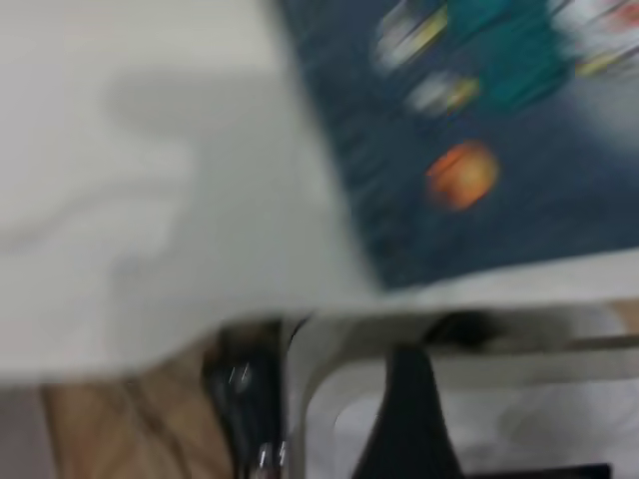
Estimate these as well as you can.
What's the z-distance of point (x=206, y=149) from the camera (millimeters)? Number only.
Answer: 278
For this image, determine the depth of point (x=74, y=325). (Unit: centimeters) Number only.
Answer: 27.7
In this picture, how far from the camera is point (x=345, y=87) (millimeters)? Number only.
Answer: 280
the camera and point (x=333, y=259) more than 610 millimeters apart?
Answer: no
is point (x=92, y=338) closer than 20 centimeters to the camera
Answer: no
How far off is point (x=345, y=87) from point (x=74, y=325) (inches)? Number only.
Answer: 6.4
